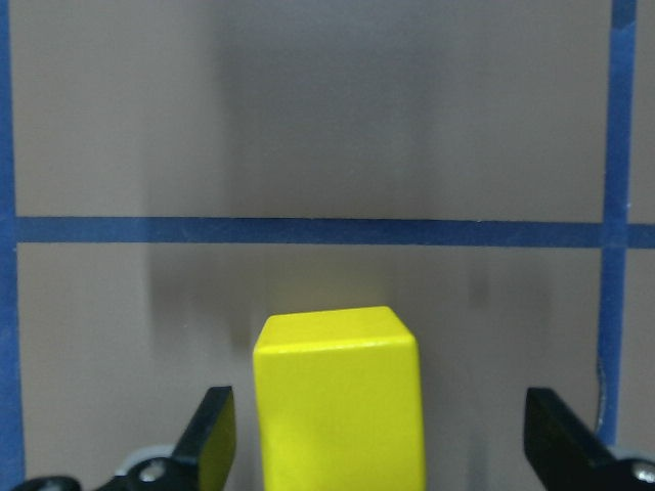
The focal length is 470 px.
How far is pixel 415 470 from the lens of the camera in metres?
0.142

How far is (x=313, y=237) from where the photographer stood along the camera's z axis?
7.18 inches

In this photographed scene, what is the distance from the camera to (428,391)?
0.188 meters

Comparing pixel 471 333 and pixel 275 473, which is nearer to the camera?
pixel 275 473

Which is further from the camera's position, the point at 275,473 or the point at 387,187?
the point at 387,187

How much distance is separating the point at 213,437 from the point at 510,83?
0.530 feet

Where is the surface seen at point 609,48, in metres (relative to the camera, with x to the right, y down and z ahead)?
(0.109, -0.077, 0.184)

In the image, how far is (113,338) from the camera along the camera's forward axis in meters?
0.181

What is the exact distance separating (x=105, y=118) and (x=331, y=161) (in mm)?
85

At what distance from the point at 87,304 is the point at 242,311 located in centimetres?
5.8

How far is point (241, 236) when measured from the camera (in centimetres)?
18.1

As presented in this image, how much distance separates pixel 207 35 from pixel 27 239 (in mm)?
102

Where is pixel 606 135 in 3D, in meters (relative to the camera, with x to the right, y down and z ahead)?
(0.108, -0.044, 0.186)

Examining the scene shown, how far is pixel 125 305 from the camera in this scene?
18.1cm

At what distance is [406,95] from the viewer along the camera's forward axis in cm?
18.1

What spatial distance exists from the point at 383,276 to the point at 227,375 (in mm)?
72

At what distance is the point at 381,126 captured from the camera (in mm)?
181

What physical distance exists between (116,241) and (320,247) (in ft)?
0.254

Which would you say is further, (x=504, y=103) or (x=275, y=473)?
(x=504, y=103)

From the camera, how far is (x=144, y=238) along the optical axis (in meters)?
0.180

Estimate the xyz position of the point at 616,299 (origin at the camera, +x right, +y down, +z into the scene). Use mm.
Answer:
(115, 21, 190)
